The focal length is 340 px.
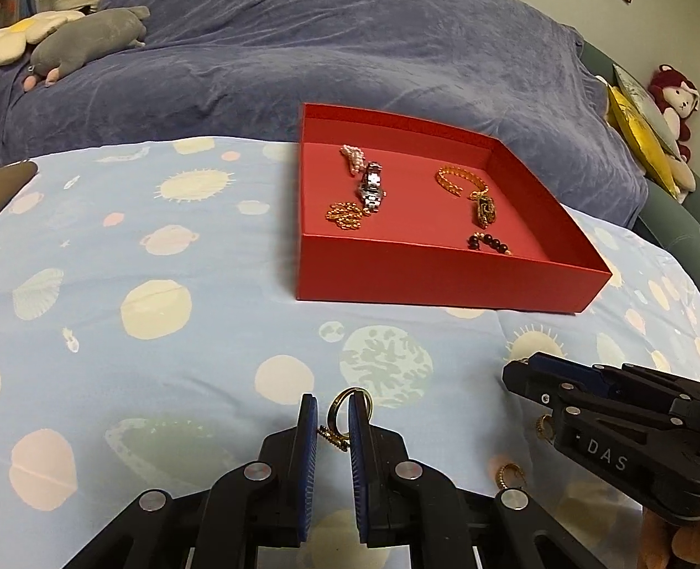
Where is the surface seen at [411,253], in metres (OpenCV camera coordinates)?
(0.033, -0.017, 0.184)

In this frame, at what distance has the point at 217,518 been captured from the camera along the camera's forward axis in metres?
0.051

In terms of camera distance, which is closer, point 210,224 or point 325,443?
point 325,443

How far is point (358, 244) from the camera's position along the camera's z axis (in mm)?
176

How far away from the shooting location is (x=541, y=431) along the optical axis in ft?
0.551

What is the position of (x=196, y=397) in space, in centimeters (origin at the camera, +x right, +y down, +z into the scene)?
(-7.4, 5.3, 14.7)

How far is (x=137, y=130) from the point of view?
2.112 ft

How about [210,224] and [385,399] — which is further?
[210,224]

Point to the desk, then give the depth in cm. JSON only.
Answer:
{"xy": [112, 336], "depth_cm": 15.7}

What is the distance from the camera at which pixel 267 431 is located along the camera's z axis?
0.471 ft

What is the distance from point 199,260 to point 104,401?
0.359 ft

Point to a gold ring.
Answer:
(349,406)

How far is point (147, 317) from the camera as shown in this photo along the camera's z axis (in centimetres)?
17.1

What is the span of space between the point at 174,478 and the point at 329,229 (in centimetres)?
19.6

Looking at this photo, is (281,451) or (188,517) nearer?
(188,517)

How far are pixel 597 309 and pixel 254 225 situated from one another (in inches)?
12.35

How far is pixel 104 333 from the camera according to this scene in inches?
6.17

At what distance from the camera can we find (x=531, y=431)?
0.168m

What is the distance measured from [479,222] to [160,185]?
0.971 feet
